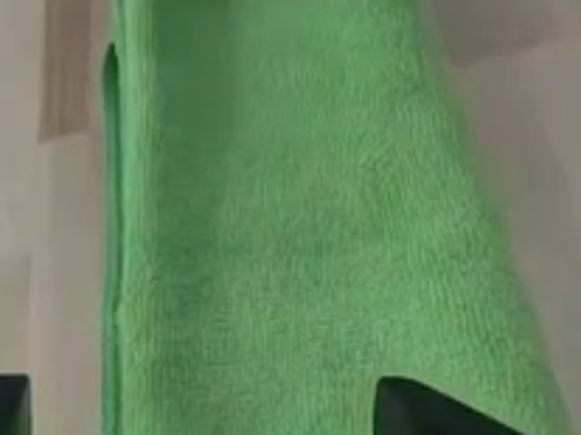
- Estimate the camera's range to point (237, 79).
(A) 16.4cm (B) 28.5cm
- B
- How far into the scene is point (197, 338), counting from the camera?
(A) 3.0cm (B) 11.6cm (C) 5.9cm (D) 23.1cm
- D
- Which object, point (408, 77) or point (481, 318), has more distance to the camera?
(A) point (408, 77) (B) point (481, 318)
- A
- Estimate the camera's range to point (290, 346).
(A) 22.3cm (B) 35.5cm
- A
